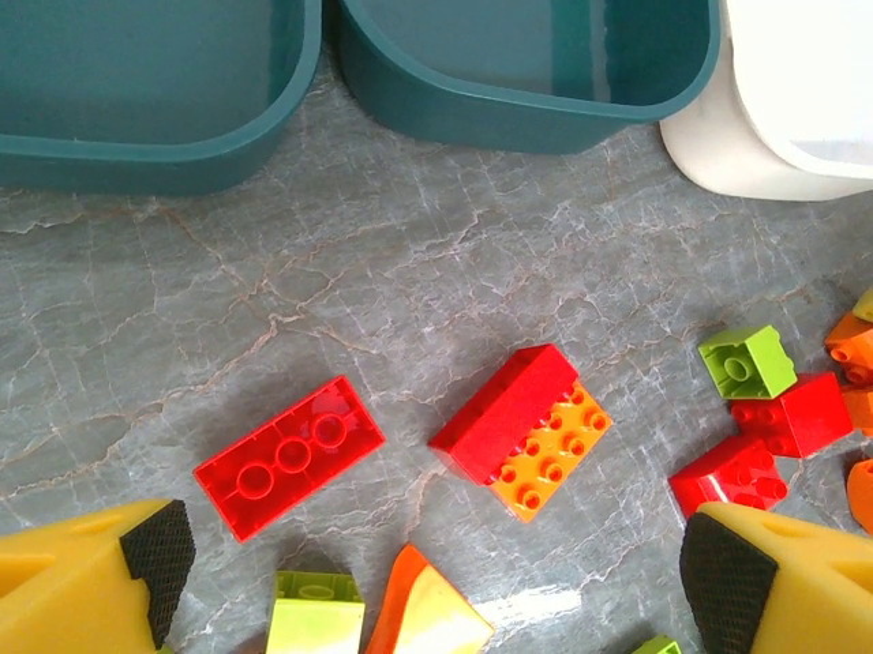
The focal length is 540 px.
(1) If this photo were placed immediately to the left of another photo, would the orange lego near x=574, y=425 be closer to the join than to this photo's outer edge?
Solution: Yes.
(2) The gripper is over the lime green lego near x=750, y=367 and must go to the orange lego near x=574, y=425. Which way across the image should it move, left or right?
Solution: Left.
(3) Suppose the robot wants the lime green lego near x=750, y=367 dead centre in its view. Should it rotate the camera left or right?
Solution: Right.
